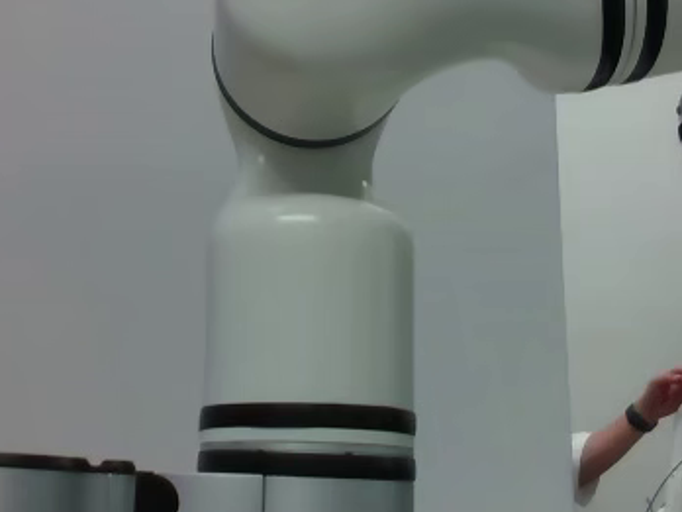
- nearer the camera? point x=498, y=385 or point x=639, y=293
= point x=498, y=385
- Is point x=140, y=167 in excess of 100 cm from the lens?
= no
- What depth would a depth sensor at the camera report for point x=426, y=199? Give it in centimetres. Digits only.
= 77.2
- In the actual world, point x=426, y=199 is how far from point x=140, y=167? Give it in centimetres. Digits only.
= 19.4
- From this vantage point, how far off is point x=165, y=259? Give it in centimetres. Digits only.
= 79.7
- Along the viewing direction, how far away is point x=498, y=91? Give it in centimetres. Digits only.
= 76.9
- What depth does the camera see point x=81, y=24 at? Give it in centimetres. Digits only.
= 81.2
